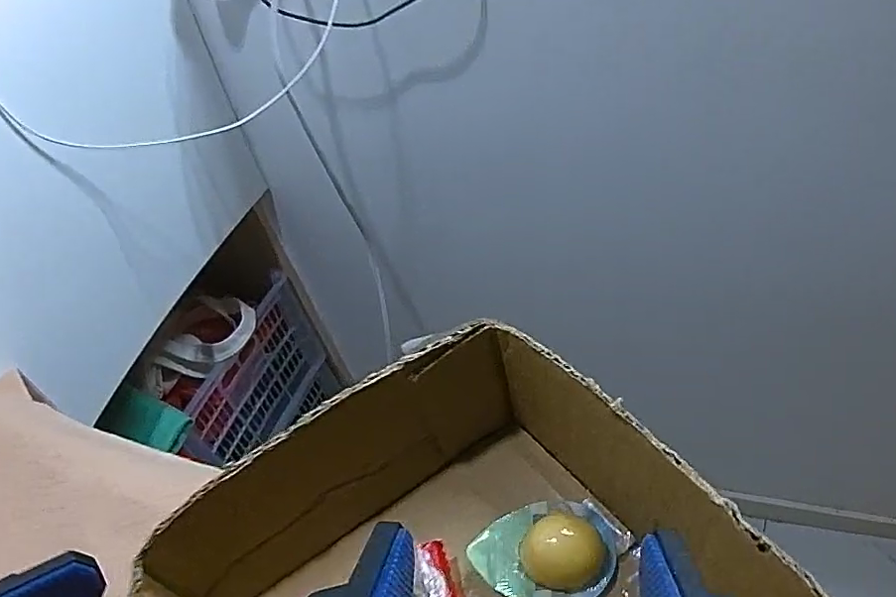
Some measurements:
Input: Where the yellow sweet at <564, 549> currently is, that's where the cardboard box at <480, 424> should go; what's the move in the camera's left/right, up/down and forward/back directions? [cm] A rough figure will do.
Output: right: 3, then down: 4, then back: 5
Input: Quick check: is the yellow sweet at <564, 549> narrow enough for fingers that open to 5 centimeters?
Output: Yes
